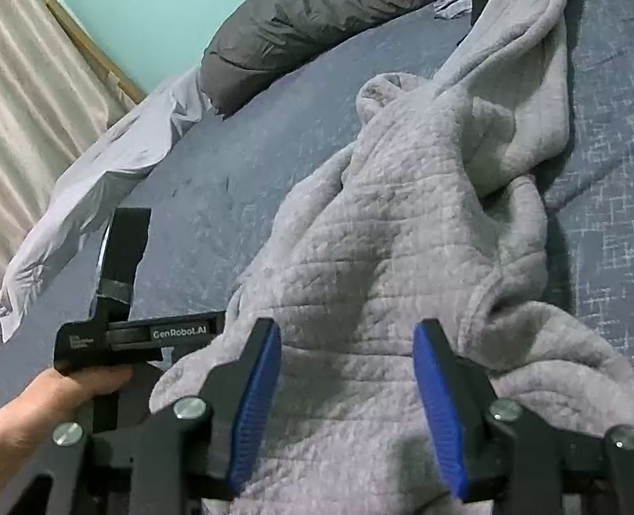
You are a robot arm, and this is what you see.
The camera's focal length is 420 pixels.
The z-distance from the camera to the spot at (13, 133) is 1.425 m.
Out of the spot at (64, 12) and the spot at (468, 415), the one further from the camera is the spot at (64, 12).
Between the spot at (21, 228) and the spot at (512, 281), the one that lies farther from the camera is the spot at (21, 228).
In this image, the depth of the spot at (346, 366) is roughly 0.163 m.
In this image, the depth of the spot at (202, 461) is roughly 0.072 m.
